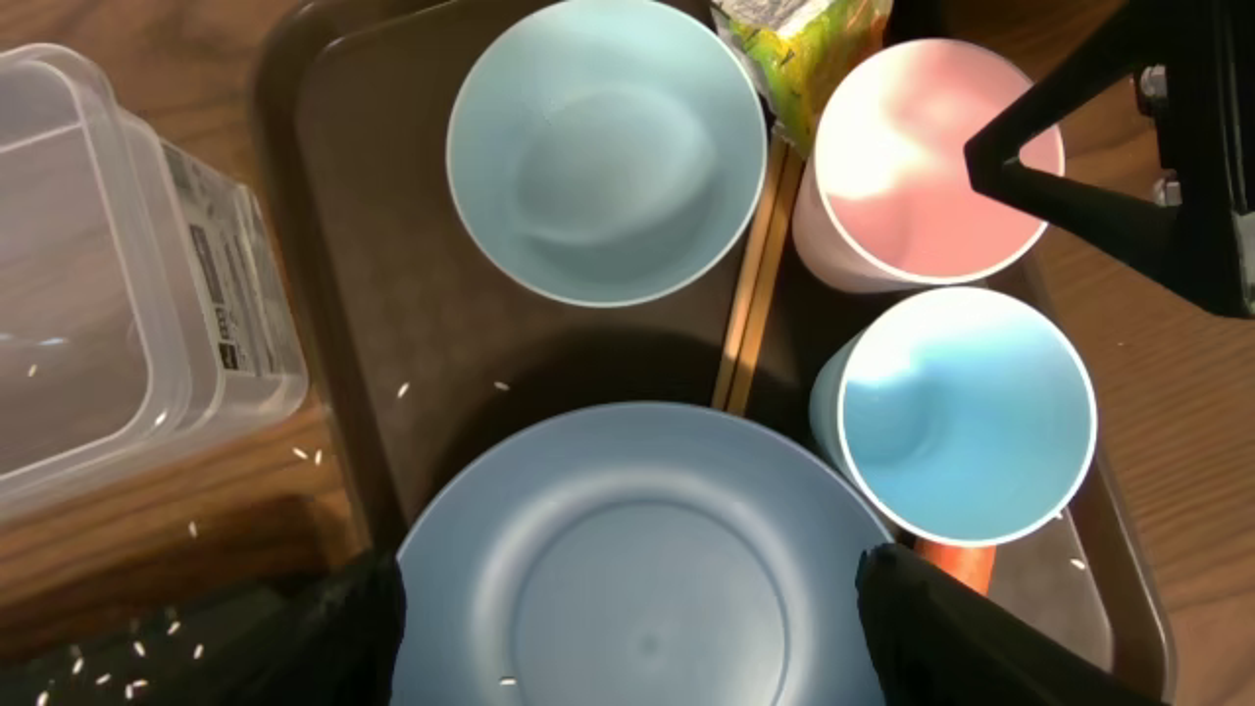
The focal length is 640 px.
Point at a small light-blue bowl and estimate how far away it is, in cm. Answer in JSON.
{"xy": [602, 146], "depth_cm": 28.2}
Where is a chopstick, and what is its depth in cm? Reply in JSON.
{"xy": [748, 295], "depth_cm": 27.4}
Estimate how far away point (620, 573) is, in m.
0.268
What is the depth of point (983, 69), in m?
0.195
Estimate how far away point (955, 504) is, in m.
0.216
